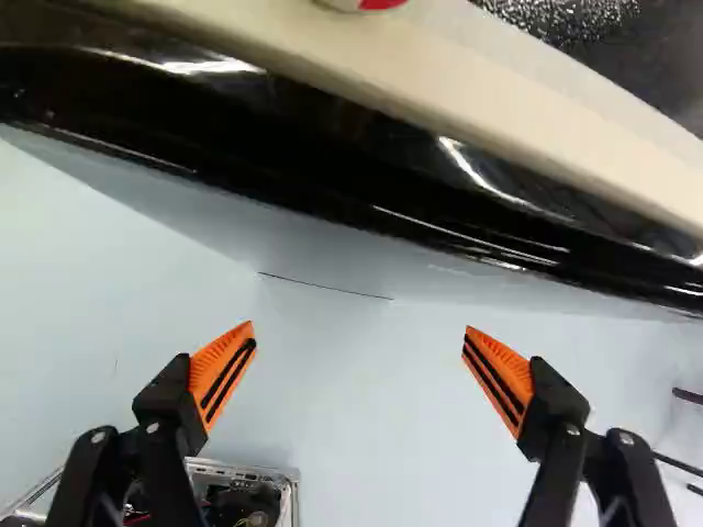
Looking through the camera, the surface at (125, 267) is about 0.73 m away.
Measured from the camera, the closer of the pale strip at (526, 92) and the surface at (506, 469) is the pale strip at (526, 92).
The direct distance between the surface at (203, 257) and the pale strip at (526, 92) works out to 0.87 m.
